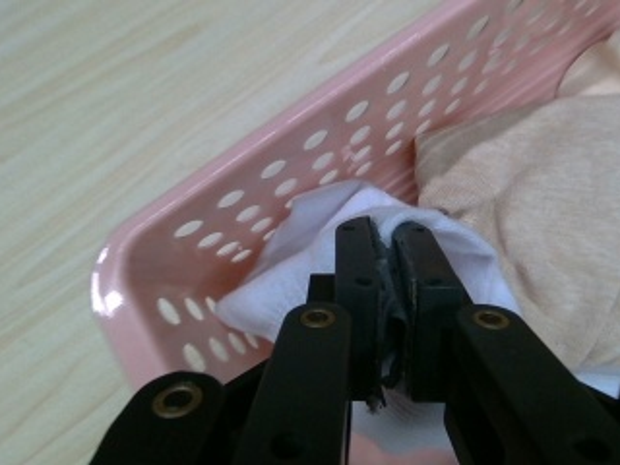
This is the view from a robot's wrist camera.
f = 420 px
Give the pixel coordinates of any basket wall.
(254, 165)
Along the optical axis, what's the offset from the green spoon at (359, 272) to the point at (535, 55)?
no green spoon in view
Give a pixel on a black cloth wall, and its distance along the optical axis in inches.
no black cloth wall in view
